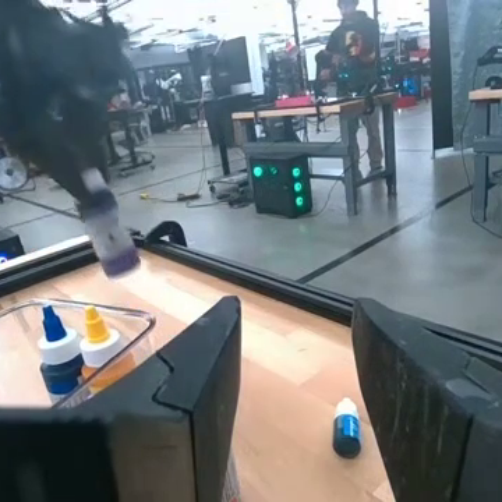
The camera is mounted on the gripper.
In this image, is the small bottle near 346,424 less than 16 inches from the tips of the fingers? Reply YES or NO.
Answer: YES
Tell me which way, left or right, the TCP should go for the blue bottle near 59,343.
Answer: Pretty sure it's left.
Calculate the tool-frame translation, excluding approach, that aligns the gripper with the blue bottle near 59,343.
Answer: Go 0.144 meters left and 0.116 meters down.
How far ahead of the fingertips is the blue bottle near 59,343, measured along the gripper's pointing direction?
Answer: 0.173 meters in the pointing direction.
